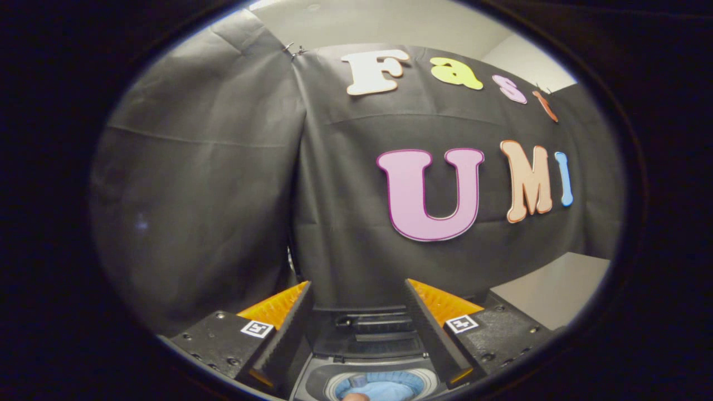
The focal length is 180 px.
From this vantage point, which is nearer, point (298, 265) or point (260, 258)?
point (260, 258)

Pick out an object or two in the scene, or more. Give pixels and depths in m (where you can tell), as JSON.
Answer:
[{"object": "dark panel", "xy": [379, 328], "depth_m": 0.261}, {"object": "small grey washing machine", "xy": [320, 376]}]

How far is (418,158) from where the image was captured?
0.472 meters

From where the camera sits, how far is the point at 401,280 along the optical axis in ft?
1.670

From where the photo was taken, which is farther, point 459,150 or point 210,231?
point 459,150

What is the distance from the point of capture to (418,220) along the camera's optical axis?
0.498m

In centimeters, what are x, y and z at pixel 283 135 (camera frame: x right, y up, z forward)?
(-19.9, 21.5, 40.7)

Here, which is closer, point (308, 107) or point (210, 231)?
point (210, 231)

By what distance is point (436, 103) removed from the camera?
0.448m

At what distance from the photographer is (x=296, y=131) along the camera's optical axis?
441mm

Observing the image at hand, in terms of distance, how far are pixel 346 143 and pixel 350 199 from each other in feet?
0.612

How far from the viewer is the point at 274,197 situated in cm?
37.7

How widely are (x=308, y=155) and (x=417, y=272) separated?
509mm

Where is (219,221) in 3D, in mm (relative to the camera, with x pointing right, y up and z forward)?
(-252, -28, 254)

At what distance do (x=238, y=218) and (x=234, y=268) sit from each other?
11.0cm

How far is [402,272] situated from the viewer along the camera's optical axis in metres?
0.510

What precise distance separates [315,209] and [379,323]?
1.162 ft

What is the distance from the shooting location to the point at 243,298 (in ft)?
0.899
